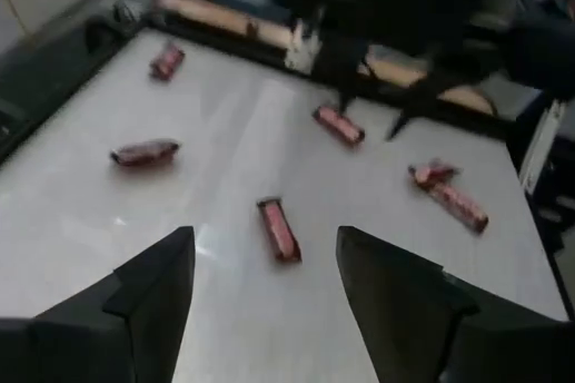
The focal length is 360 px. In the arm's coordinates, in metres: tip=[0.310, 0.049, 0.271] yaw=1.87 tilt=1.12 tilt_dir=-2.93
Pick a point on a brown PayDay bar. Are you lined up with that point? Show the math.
Brown PayDay bar: pixel (287, 251)
Going straight down, the gripper lands: below the image
Gap right in the image ≈ 0.098 m
Gap up in the image ≈ 0.173 m
Image right, in the arm's axes = (cos(yaw), sin(yaw)) = (cos(1.87), sin(1.87)) = (-0.295, 0.956)
Image up, in the arm's axes = (-sin(yaw), cos(yaw)) = (-0.956, -0.295)
Move = gap right × image right + gap up × image up = 0.098 × (-0.295, 0.956) + 0.173 × (-0.956, -0.295) = (-0.194, 0.043) m
Target = tip + move = (0.310, 0.049) + (-0.194, 0.043) = (0.116, 0.092) m
Length of the move = √((-0.194)² + 0.043²) = 0.199 m
Lined up (within 0.02 m)? 0.199 ≥ 0.02, so no
